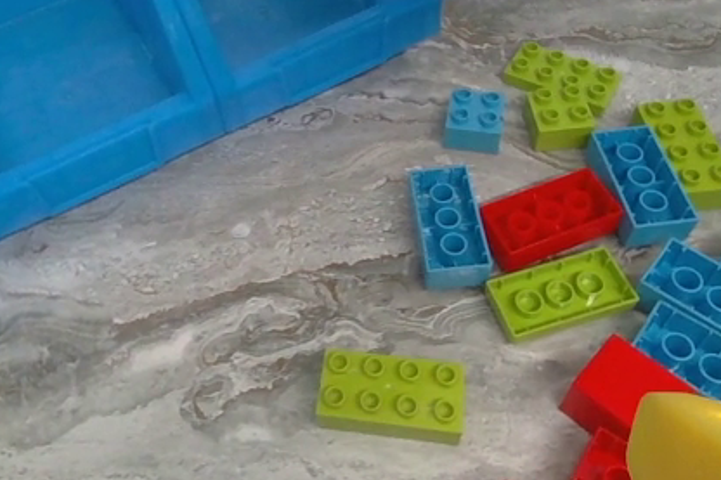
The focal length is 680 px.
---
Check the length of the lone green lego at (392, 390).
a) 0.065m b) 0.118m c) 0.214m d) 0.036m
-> a
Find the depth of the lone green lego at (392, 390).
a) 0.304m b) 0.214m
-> a
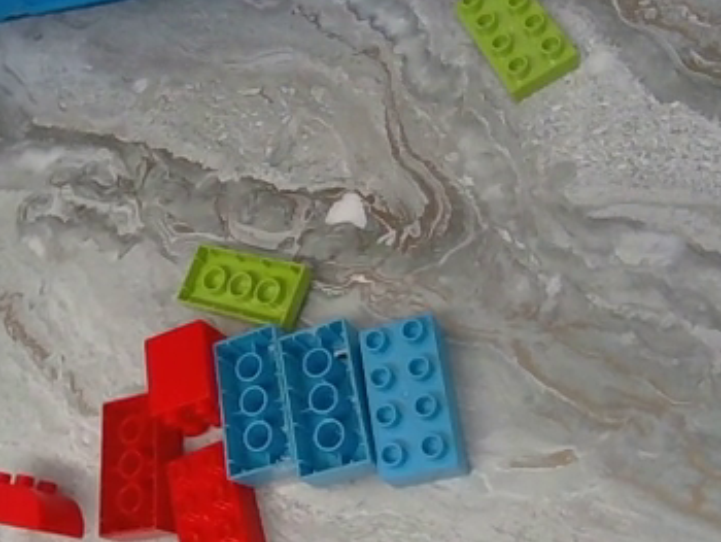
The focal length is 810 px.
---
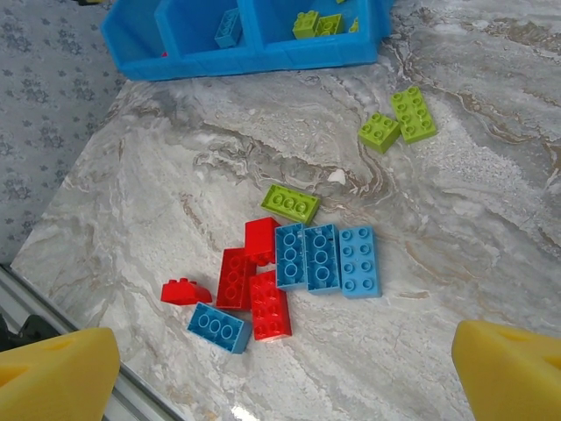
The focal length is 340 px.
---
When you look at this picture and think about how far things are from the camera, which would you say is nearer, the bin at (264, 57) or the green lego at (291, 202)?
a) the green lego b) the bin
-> a
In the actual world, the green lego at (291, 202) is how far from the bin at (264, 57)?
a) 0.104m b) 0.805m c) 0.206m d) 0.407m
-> c
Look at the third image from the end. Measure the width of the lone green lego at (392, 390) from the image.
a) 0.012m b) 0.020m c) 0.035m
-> c
